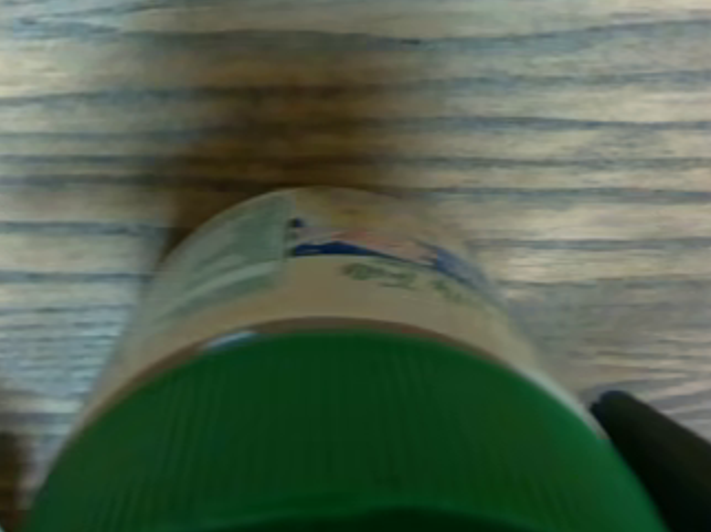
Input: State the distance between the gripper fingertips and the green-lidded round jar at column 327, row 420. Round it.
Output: 4 cm.
